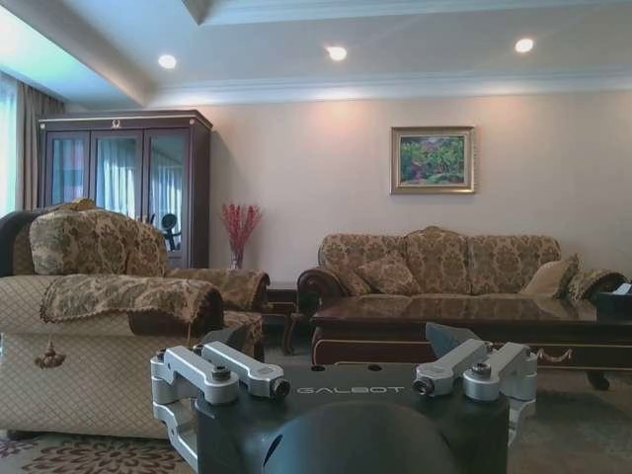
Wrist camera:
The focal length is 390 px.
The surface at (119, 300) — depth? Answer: Approximately 132.6 cm.
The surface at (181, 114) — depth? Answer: Approximately 331.4 cm.
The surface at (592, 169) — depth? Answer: Approximately 339.7 cm.
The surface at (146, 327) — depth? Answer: Approximately 134.5 cm.
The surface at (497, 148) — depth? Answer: Approximately 348.8 cm.
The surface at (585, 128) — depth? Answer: Approximately 341.8 cm.
